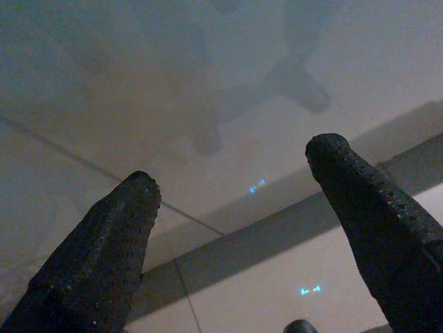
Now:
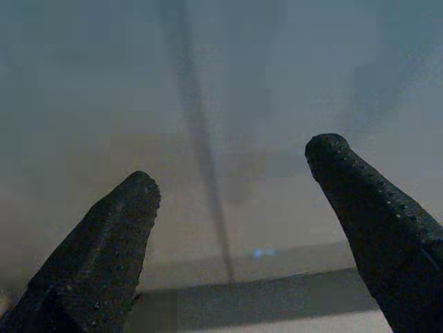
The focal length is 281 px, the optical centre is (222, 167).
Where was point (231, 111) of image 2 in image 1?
[89, 99]
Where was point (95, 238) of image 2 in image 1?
on the gripper
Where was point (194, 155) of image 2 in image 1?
[87, 162]
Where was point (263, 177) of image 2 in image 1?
[198, 151]
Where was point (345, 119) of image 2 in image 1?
[267, 53]
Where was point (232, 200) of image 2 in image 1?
[177, 183]
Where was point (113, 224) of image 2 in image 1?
on the gripper
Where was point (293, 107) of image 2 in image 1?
[180, 62]
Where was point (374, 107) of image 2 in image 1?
[302, 22]
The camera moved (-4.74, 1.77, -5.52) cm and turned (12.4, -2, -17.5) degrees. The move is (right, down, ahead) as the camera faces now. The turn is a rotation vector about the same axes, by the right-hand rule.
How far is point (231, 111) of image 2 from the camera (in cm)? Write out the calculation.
Same point in image 1: (89, 99)
Lens distortion: small
Without the rotation = (89, 99) rotated by (-12.4, 2, 17.5) degrees = (122, 128)
Parallax in x = 122 - 231 = -109 px
Pixels from centre = 122 - 222 = -100 px
Depth = (focal length * move right - pixels from centre * move ahead) / parallax = (281 * (-4.74) - (-100) * (-5.52)) / (-109) = (-1331.94 - 552) / (-109) = -1883.94 / (-109) = 17.3 cm
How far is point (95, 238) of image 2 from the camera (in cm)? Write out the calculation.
Same point in image 1: it moves with the camera, so can't triangulate
Depth ~ 6.6 cm
